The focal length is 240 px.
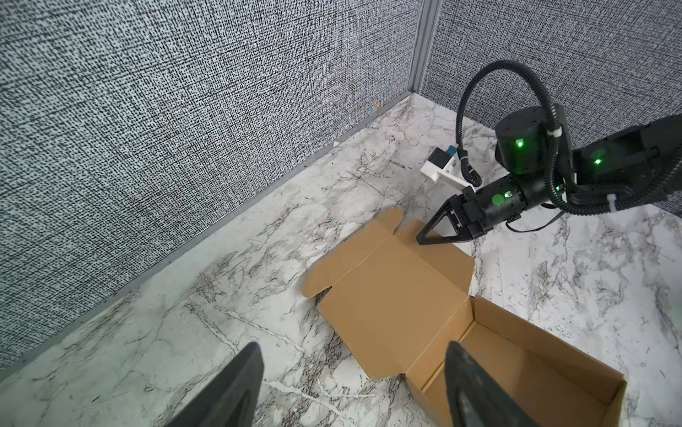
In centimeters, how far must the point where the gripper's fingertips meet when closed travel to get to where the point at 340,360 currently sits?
26.8

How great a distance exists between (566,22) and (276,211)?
70.1 cm

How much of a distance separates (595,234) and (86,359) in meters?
0.851

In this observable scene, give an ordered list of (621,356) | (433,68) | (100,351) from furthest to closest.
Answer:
(433,68), (621,356), (100,351)

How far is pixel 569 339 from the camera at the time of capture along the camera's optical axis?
0.356 meters

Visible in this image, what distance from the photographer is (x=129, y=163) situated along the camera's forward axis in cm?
32.7

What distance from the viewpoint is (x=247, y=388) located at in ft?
0.267

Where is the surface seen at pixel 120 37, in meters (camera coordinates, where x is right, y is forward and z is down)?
(-0.253, 0.265, -0.186)

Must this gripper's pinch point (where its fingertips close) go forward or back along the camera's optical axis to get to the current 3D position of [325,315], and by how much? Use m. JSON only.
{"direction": "forward", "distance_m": 0.229}

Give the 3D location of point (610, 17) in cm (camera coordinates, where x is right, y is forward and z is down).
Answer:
(50.3, 46.0, -36.2)

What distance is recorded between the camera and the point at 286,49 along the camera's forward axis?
414 millimetres

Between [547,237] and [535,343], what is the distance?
0.824ft

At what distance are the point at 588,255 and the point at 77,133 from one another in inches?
30.89

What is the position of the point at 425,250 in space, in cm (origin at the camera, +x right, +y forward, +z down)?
(11.6, 36.6, 4.8)

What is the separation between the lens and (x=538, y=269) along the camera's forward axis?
0.417m

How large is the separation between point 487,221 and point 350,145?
357mm

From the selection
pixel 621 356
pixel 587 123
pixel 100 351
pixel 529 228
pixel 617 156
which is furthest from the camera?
pixel 587 123

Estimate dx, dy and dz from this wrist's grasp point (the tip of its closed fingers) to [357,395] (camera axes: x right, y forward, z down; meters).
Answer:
(0.011, 0.212, 0.163)

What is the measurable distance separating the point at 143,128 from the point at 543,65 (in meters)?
0.796

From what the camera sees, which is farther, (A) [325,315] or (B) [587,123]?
(B) [587,123]

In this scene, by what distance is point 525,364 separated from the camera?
0.294m

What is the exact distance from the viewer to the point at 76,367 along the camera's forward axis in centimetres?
30.9

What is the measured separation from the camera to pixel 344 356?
33.1 cm

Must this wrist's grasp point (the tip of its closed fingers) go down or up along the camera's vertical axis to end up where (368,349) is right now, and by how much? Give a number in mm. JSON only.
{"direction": "down", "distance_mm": 100}

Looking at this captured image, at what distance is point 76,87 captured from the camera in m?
0.259

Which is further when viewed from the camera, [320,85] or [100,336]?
[320,85]

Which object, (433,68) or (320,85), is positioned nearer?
(320,85)
